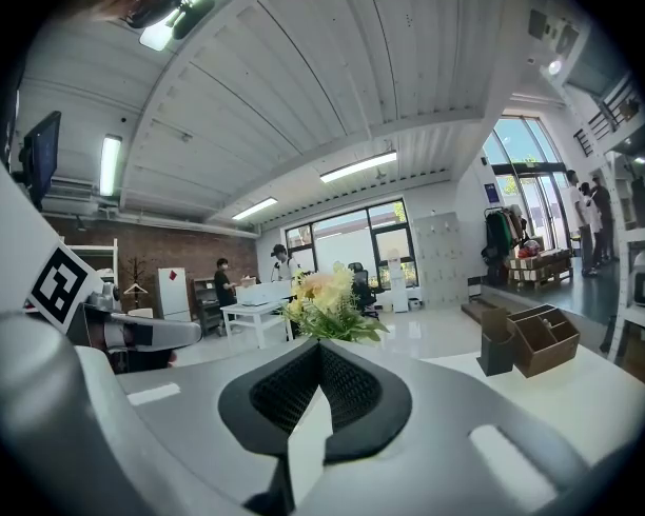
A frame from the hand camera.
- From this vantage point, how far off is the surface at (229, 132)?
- Approximately 1.462 metres.
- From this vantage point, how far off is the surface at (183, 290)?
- Approximately 2.422 metres.
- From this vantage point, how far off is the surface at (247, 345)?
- Approximately 2.347 metres.
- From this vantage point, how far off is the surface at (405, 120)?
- Approximately 1.546 metres.
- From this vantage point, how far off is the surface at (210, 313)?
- Approximately 3.184 metres.
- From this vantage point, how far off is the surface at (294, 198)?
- Approximately 3.591 metres.
